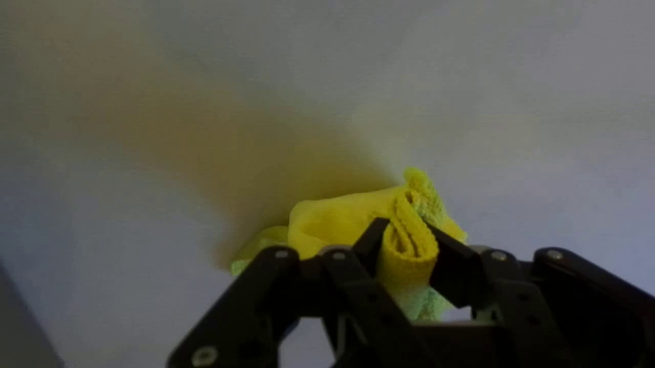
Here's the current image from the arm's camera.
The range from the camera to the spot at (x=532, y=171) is 361 mm.
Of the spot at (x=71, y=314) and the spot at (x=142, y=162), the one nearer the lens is the spot at (x=142, y=162).
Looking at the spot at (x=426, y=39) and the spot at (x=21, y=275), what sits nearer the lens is the spot at (x=426, y=39).
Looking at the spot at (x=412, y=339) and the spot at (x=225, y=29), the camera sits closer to the spot at (x=412, y=339).
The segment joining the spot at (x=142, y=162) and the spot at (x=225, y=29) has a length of 133 mm.
